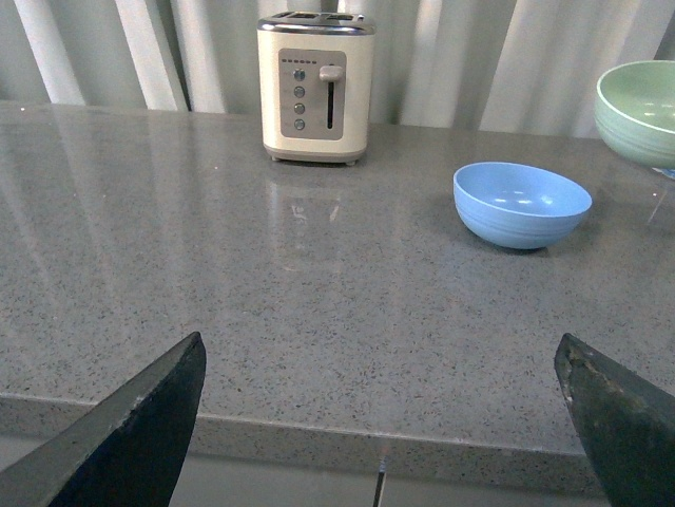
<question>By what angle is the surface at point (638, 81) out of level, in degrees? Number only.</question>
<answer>82</answer>
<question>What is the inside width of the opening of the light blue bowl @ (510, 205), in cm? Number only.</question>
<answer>12.4</answer>
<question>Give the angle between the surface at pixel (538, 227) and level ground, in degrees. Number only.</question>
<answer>78</answer>
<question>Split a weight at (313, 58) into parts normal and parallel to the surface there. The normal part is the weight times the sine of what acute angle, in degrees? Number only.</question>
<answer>7</answer>
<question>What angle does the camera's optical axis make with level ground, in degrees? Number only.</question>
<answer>32</answer>
